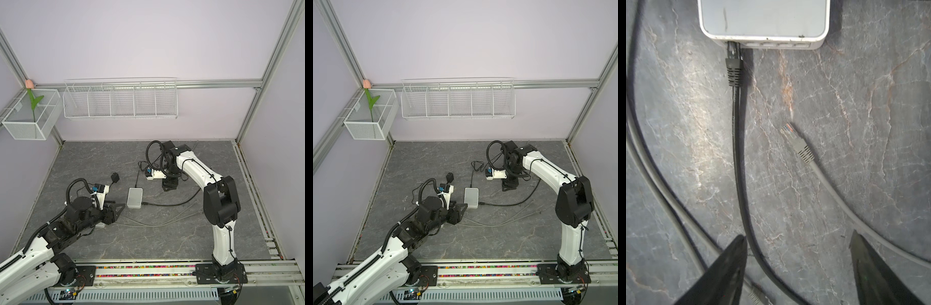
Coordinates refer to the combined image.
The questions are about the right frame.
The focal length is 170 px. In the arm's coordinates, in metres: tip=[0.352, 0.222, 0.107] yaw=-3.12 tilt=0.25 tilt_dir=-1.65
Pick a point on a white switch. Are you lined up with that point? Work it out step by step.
White switch: pixel (763, 23)
Going straight down, the gripper lands at: (794, 176)
Error right in the image ≈ -0.024 m
Error up in the image ≈ 0.130 m
Image right, in the arm's axes = (cos(yaw), sin(yaw)) = (cos(-3.12), sin(-3.12)) = (-1.000, -0.022)
Image up, in the arm's axes = (-sin(yaw), cos(yaw)) = (0.022, -1.000)
Move = error right × image right + error up × image up = -0.024 × (-1.000, -0.022) + 0.130 × (0.022, -1.000) = (0.027, -0.129) m
Goal = tip + move = (0.352, 0.222) + (0.027, -0.129) = (0.379, 0.093) m
Length of the move = √(0.027² + (-0.129)²) = 0.132 m
Lined up (within 0.02 m)? 0.132 ≥ 0.02, so no
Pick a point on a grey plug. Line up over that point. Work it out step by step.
Grey plug: pixel (796, 144)
Going straight down, the gripper lands at: (794, 176)
Error right in the image ≈ 0.003 m
Error up in the image ≈ 0.035 m
Image right, in the arm's axes = (cos(yaw), sin(yaw)) = (cos(-3.12), sin(-3.12)) = (-1.000, -0.022)
Image up, in the arm's axes = (-sin(yaw), cos(yaw)) = (0.022, -1.000)
Move = error right × image right + error up × image up = 0.003 × (-1.000, -0.022) + 0.035 × (0.022, -1.000) = (-0.002, -0.035) m
Goal = tip + move = (0.352, 0.222) + (-0.002, -0.035) = (0.350, 0.187) m
Length of the move = √((-0.002)² + (-0.035)²) = 0.035 m
Lined up before the move (within 0.02 m)? 0.035 ≥ 0.02, so no
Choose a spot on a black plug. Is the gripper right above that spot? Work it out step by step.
Black plug: pixel (734, 71)
Going straight down, the gripper lands at: (794, 176)
Error right in the image ≈ -0.053 m
Error up in the image ≈ 0.097 m
Image right, in the arm's axes = (cos(yaw), sin(yaw)) = (cos(-3.12), sin(-3.12)) = (-1.000, -0.022)
Image up, in the arm's axes = (-sin(yaw), cos(yaw)) = (0.022, -1.000)
Move = error right × image right + error up × image up = -0.053 × (-1.000, -0.022) + 0.097 × (0.022, -1.000) = (0.055, -0.096) m
Goal = tip + move = (0.352, 0.222) + (0.055, -0.096) = (0.407, 0.126) m
Length of the move = √(0.055² + (-0.096)²) = 0.111 m
Lined up (within 0.02 m)? 0.111 ≥ 0.02, so no
